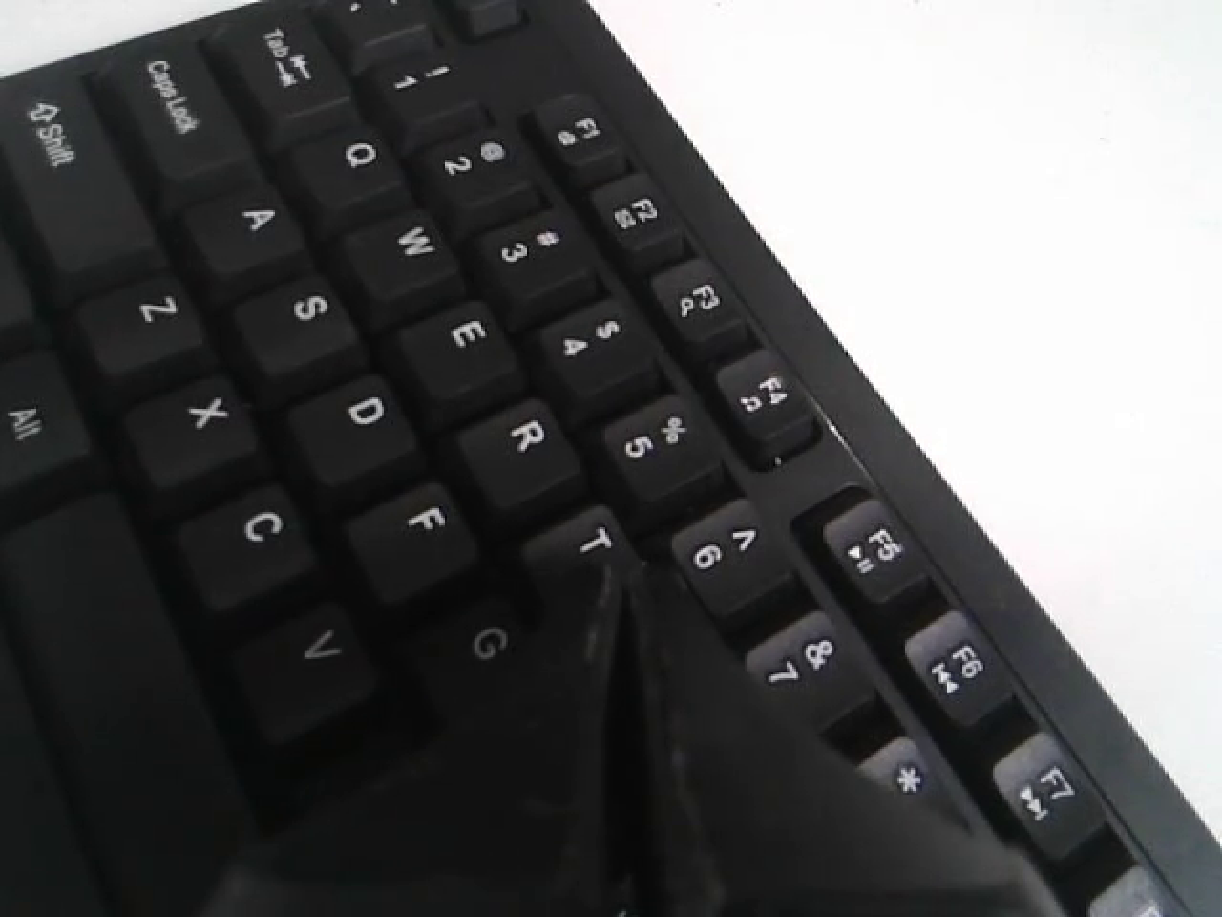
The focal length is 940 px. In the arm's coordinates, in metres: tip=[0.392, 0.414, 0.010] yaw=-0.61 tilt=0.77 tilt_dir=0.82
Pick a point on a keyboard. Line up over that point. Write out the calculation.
Keyboard: at (396, 329)
Where the gripper would land: (612, 690)
Offset right in the picture: about -0.034 m
Offset up in the picture: about 0.054 m
Picture right, in the arm's axes = (cos(yaw), sin(yaw)) = (cos(-0.61), sin(-0.61)) = (0.820, -0.573)
Picture up, in the arm's axes = (-sin(yaw), cos(yaw)) = (0.573, 0.820)
Move = offset right * picture right + offset up * picture up = -0.034 * (0.820, -0.573) + 0.054 * (0.573, 0.820) = (0.003, 0.064) m
Goal = tip + move = (0.392, 0.414) + (0.003, 0.064) = (0.395, 0.478) m
Distance to move = sqrt(0.003^2 + 0.064^2) = 0.064 m
Lined up already (within 0.02 m)? 0.064 >= 0.02, so no
